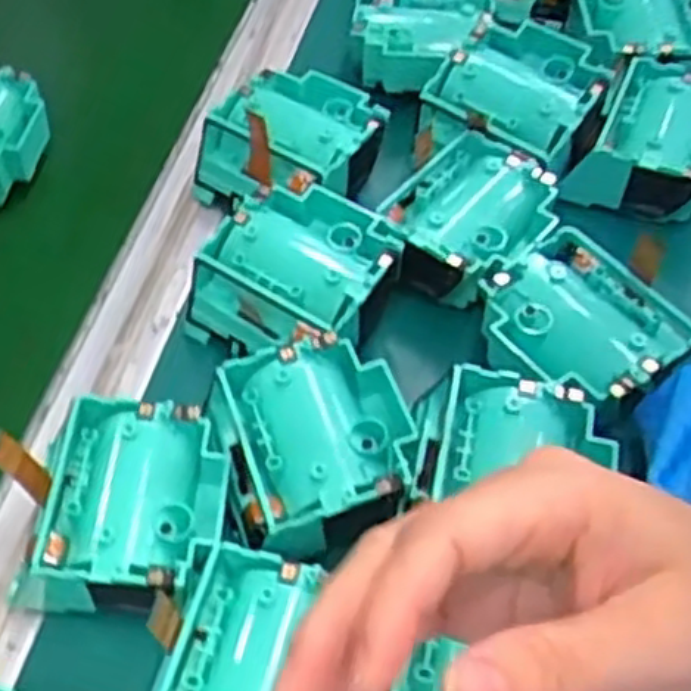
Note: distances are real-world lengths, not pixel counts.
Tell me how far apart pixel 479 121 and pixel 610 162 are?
0.208ft

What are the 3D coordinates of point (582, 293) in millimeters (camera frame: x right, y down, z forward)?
(98, -22, 411)

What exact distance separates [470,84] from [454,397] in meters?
0.173

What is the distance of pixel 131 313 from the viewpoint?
446mm

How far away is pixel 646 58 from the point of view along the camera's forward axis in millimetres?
493

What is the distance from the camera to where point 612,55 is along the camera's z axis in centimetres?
50.0

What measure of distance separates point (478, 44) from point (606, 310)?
15.8 centimetres

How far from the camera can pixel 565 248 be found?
1.408 feet

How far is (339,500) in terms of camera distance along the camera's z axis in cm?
34.5

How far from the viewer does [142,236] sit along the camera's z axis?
0.476 metres

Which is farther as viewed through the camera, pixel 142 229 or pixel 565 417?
pixel 142 229

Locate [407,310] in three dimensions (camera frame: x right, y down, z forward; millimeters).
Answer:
(28, -16, 444)

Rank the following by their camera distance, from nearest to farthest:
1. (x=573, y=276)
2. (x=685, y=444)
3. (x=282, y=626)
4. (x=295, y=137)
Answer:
(x=282, y=626) < (x=685, y=444) < (x=573, y=276) < (x=295, y=137)

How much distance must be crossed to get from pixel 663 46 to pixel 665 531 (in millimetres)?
345

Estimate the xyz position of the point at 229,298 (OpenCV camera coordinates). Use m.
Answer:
(-0.051, -0.021, 0.419)

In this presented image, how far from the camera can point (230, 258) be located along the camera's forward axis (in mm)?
412

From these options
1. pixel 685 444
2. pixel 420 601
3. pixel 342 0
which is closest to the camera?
pixel 420 601

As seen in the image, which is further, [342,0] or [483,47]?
[342,0]

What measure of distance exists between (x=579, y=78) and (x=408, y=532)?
0.313 metres

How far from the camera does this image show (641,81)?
48.6 centimetres

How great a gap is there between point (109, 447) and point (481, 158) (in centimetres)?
21.8

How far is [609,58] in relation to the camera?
501mm

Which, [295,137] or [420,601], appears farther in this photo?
[295,137]
